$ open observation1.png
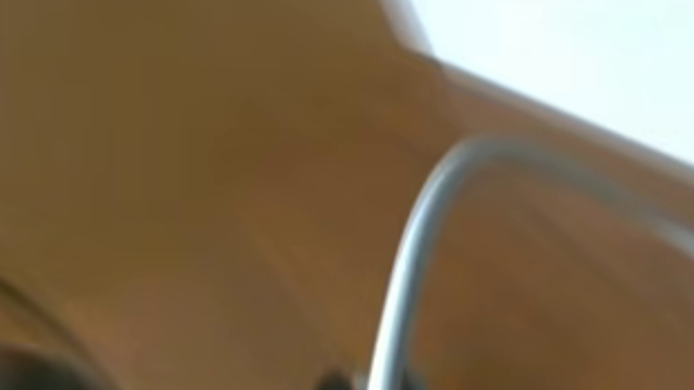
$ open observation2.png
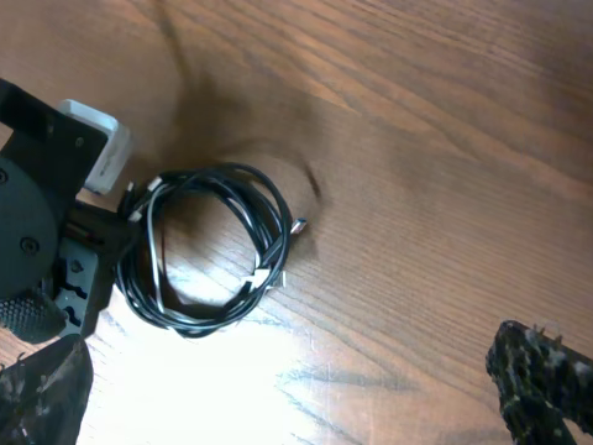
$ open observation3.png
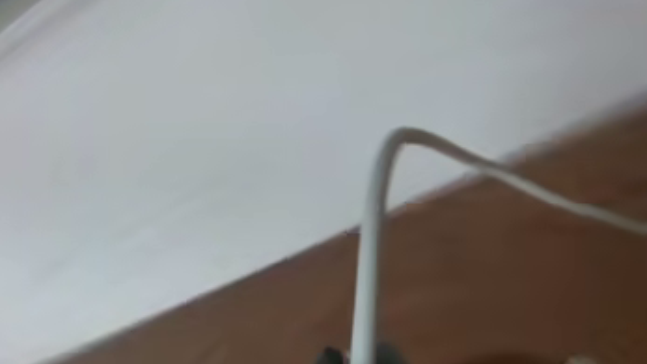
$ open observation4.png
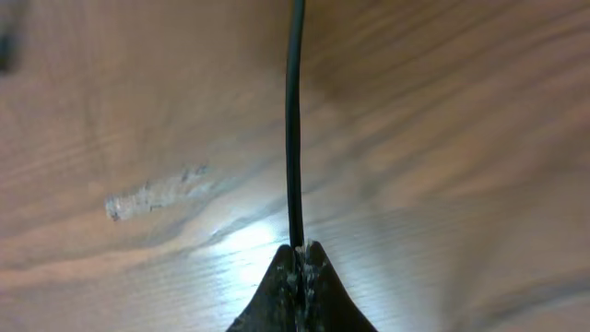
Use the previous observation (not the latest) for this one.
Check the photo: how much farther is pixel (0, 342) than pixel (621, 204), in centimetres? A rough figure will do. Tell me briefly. Roughly 26 centimetres.
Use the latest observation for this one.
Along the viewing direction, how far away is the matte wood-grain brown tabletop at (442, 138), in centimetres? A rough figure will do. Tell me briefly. Looks like 16 centimetres.
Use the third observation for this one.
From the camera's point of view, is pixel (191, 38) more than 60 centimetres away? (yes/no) no
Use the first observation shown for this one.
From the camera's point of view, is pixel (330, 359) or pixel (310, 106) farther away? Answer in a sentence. Pixel (310, 106) is farther.
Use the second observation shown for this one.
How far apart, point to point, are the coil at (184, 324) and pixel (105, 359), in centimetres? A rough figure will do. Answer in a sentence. They're about 9 centimetres apart.
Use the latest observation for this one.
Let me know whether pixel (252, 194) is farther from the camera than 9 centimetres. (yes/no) yes
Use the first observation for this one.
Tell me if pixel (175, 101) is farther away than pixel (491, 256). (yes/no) yes
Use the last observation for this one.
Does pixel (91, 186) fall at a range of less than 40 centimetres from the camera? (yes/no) yes
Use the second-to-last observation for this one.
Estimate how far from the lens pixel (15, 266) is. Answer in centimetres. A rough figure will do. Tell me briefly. Estimated at 66 centimetres.
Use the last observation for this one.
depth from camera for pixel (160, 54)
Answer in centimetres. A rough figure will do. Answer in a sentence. It's roughly 17 centimetres from the lens.
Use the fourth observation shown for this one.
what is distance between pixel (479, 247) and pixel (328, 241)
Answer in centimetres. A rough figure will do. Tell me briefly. 9 centimetres
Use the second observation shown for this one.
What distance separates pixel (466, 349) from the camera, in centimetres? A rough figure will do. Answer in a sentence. It's about 32 centimetres away.
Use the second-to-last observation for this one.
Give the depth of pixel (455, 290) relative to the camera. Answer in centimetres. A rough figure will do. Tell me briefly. About 55 centimetres from the camera.
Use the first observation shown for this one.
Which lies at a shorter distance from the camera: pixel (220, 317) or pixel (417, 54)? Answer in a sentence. Pixel (220, 317) is closer.
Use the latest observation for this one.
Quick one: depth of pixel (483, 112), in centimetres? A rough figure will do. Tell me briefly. Looks like 16 centimetres.
